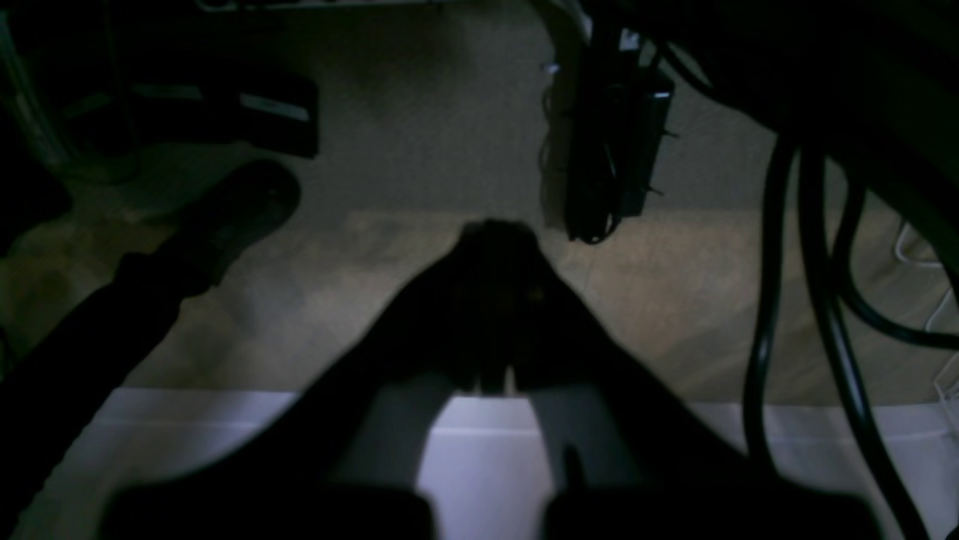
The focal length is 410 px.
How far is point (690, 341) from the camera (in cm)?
97.5
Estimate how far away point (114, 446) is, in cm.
102.9
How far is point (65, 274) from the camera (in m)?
0.891
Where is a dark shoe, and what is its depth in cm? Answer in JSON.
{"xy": [240, 203], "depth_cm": 67.8}
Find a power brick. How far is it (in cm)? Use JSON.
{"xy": [615, 143], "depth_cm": 58.6}
